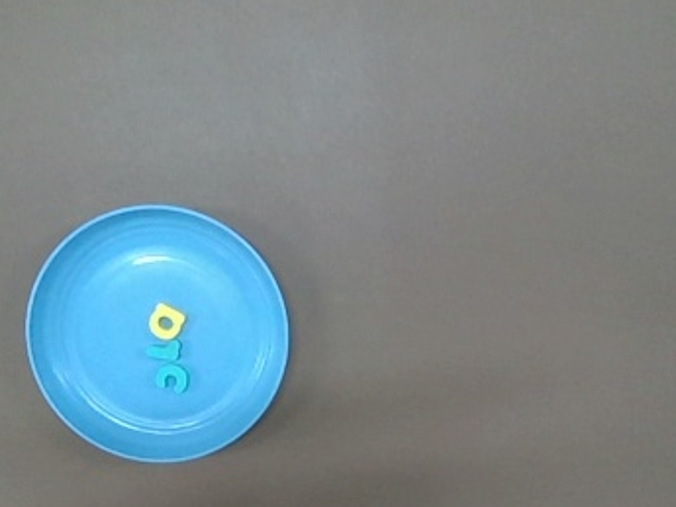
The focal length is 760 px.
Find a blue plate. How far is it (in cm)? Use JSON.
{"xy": [157, 312], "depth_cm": 58.5}
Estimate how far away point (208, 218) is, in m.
0.560
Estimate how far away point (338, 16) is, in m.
0.559
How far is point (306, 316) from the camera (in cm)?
60.1
